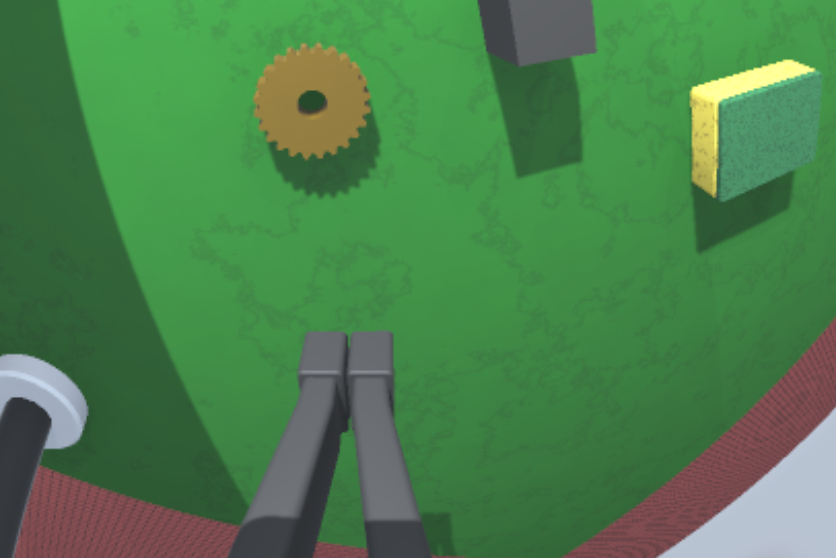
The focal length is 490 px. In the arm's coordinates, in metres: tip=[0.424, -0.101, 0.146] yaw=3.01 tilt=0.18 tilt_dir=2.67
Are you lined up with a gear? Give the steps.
Gear: pixel (316, 122)
Spot straight below the gripper: (319, 153)
Offset right in the image ≈ 0.000 m
Offset up in the image ≈ 0.016 m
Image right, in the arm's axes = (cos(yaw), sin(yaw)) = (cos(3.01), sin(3.01)) = (-0.991, 0.131)
Image up, in the arm's axes = (-sin(yaw), cos(yaw)) = (-0.131, -0.991)
Move = offset right × image right + offset up × image up = 0.000 × (-0.991, 0.131) + 0.016 × (-0.131, -0.991) = (-0.002, -0.016) m
Goal = tip + move = (0.424, -0.101) + (-0.002, -0.016) = (0.422, -0.117) m
Length of the move = √((-0.002)² + (-0.016)²) = 0.016 m
Lined up (within 0.02 m)? 0.016 < 0.02, so yes
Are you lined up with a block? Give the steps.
Block: pixel (536, 13)
Spot straight below the gripper: (319, 153)
Offset right in the image ≈ 0.095 m
Offset up in the image ≈ 0.069 m
Image right, in the arm's axes = (cos(yaw), sin(yaw)) = (cos(3.01), sin(3.01)) = (-0.991, 0.131)
Image up, in the arm's axes = (-sin(yaw), cos(yaw)) = (-0.131, -0.991)
Move = offset right × image right + offset up × image up = 0.095 × (-0.991, 0.131) + 0.069 × (-0.131, -0.991) = (-0.103, -0.056) m
Goal = tip + move = (0.424, -0.101) + (-0.103, -0.056) = (0.321, -0.157) m
Length of the move = √((-0.103)² + (-0.056)²) = 0.117 m
Lined up (within 0.02 m)? 0.117 ≥ 0.02, so no
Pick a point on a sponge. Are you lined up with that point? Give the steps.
Sponge: pixel (754, 126)
Spot straight below the gripper: (319, 153)
Offset right in the image ≈ 0.268 m
Offset up in the image ≈ 0.019 m
Image right, in the arm's axes = (cos(yaw), sin(yaw)) = (cos(3.01), sin(3.01)) = (-0.991, 0.131)
Image up, in the arm's axes = (-sin(yaw), cos(yaw)) = (-0.131, -0.991)
Move = offset right × image right + offset up × image up = 0.268 × (-0.991, 0.131) + 0.019 × (-0.131, -0.991) = (-0.268, 0.016) m
Goal = tip + move = (0.424, -0.101) + (-0.268, 0.016) = (0.156, -0.085) m
Length of the move = √((-0.268)² + 0.016²) = 0.268 m
Lined up (within 0.02 m)? 0.268 ≥ 0.02, so no
